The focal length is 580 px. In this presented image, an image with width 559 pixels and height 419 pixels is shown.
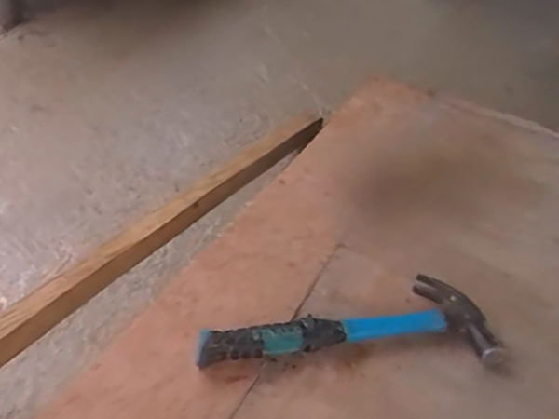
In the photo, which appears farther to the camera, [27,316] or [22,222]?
[22,222]

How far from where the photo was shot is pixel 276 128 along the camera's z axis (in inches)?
46.60

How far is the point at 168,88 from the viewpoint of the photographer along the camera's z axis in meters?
1.33

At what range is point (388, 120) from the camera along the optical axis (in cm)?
121.3

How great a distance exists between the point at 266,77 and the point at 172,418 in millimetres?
989

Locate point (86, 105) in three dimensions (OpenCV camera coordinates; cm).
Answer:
(-42.0, -22.6, 125.8)

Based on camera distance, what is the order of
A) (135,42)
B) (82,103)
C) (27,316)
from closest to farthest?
(27,316)
(82,103)
(135,42)

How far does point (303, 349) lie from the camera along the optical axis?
0.60 m

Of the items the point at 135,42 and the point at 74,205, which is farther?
the point at 135,42

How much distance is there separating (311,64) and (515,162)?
507mm

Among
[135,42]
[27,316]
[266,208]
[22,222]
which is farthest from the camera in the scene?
[135,42]

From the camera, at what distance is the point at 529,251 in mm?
822

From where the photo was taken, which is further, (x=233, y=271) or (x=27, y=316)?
(x=233, y=271)

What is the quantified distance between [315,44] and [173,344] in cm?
93.5

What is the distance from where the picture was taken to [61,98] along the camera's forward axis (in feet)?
4.23

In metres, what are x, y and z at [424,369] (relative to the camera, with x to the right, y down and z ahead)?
(0.152, 0.168, 0.607)

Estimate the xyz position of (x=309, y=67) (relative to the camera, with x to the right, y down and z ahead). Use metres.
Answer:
(0.070, -0.329, 1.338)

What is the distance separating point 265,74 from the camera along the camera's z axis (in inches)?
54.45

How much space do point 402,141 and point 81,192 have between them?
0.62 m

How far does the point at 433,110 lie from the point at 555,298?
0.61 meters

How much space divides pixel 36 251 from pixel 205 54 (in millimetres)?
815

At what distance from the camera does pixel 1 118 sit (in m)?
1.20

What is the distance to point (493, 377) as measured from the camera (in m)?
0.61
